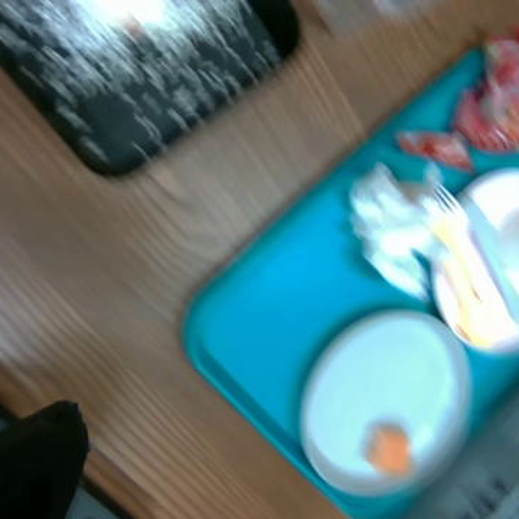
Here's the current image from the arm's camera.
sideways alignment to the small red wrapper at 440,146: 11.9 cm right
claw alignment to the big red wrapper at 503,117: 18.3 cm right and 0.0 cm up
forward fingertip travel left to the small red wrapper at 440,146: 35.4 cm
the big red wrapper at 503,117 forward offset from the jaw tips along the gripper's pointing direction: 38.2 cm
